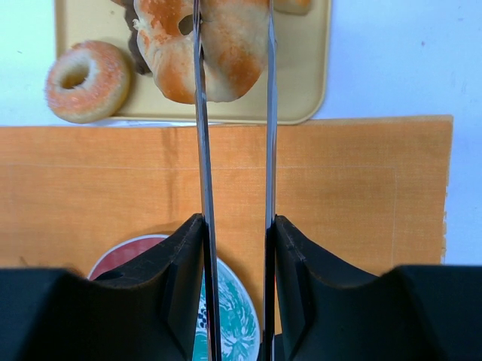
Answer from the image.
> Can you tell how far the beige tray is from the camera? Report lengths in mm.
343 mm
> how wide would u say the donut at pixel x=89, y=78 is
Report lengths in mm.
90 mm
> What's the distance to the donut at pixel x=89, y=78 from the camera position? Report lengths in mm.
310 mm
